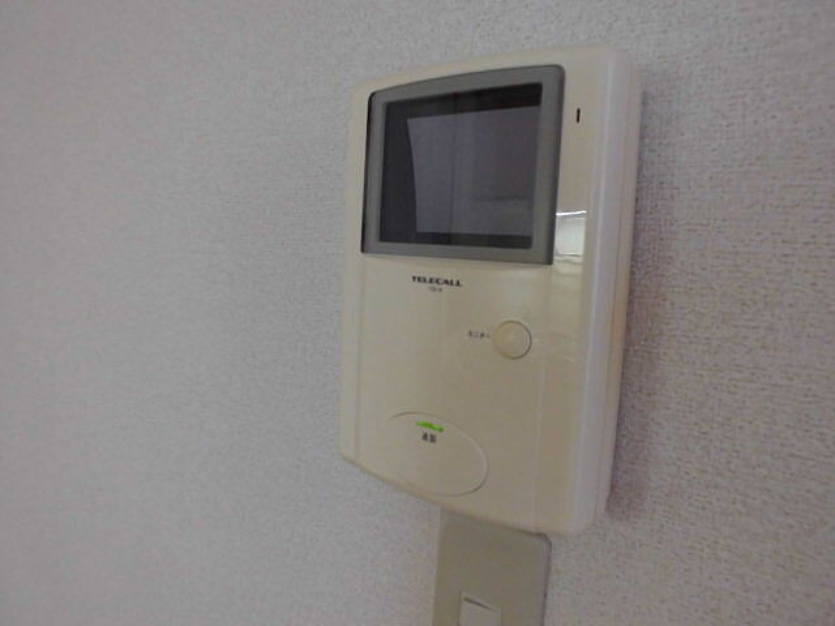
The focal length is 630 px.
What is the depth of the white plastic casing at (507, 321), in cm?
32.0
